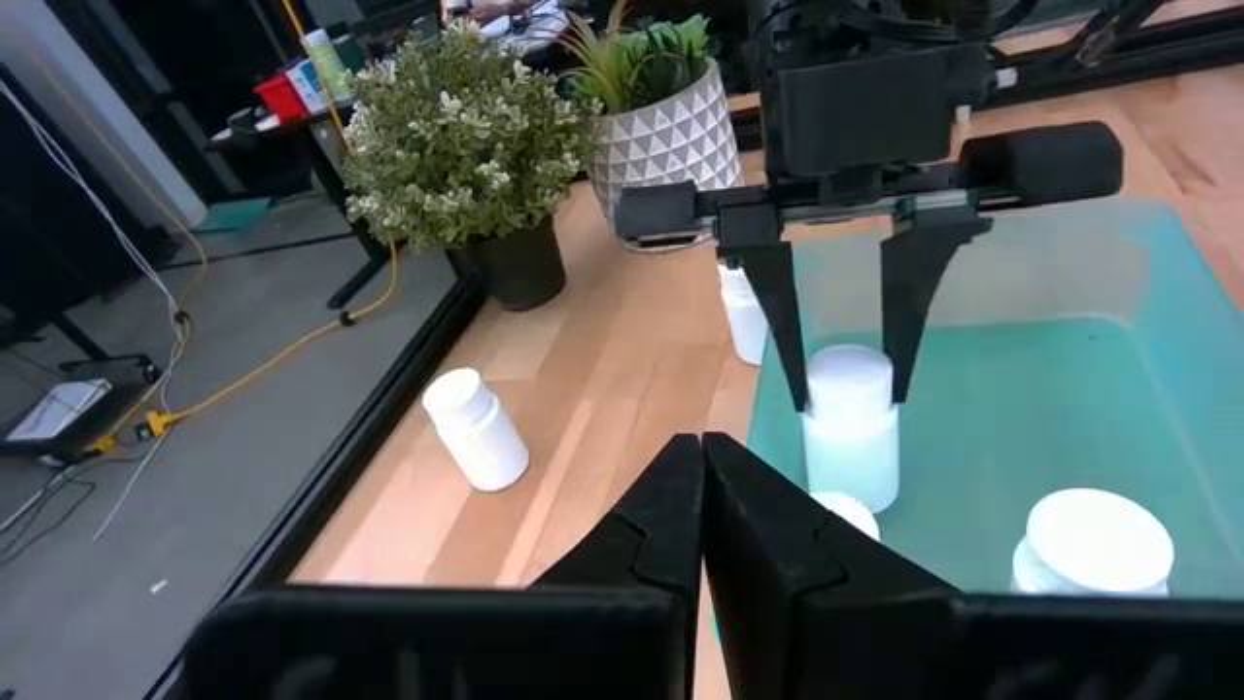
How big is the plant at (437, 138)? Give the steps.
True size ≈ 16.2 cm
Endpoints: (354, 82), (549, 213)
Apparent size = √((549 - 354)² + (213 - 82)²) = 235 px
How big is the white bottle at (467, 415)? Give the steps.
True size ≈ 7.9 cm
Endpoints: (442, 375), (510, 484)
Apparent size = √((510 - 442)² + (484 - 375)²) = 128 px
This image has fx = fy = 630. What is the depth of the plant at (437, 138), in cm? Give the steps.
Distance from the camera = focal length · true size / apparent size = 630 · 16.2 / 235 = 43.4 cm
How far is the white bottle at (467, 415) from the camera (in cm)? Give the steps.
Distance from the camera = focal length · true size / apparent size = 630 · 7.9 / 128 = 38.9 cm
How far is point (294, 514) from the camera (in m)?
0.411
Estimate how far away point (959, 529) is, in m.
0.283
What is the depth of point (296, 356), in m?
2.784
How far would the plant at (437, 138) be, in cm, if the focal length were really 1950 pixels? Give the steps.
Distance from the camera = focal length · true size / apparent size = 1950 · 16.2 / 235 = 134.4 cm
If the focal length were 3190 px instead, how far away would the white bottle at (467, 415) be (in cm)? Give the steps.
Distance from the camera = focal length · true size / apparent size = 3190 · 7.9 / 128 = 196.9 cm
